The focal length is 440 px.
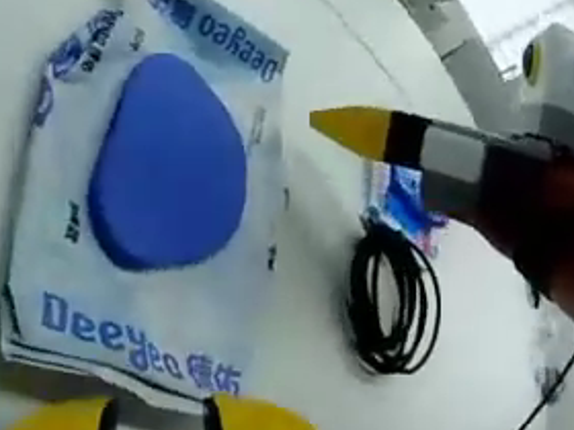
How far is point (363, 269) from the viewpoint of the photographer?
0.953 feet

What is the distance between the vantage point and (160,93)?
7.54 inches

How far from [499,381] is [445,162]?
0.589 m

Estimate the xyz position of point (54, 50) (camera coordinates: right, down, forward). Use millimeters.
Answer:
(-97, -73, 159)

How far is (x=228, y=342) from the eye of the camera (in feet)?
0.571

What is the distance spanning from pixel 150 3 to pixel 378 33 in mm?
522

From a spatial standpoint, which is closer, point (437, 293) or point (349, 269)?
point (349, 269)

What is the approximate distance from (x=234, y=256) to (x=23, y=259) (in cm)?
9.8

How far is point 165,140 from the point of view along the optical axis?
0.604ft

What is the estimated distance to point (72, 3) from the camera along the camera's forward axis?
0.583ft

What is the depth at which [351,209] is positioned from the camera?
32.9 centimetres

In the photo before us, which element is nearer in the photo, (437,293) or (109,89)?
(109,89)

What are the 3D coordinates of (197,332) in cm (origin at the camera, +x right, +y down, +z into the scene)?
(-3.3, 4.6, 16.3)

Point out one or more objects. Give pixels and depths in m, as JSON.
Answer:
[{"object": "tissue pack", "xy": [404, 203], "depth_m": 0.398}]

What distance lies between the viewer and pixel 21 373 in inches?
4.45

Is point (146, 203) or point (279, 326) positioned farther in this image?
point (279, 326)

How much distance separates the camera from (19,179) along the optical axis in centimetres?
13.2

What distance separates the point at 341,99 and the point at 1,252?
1.093ft
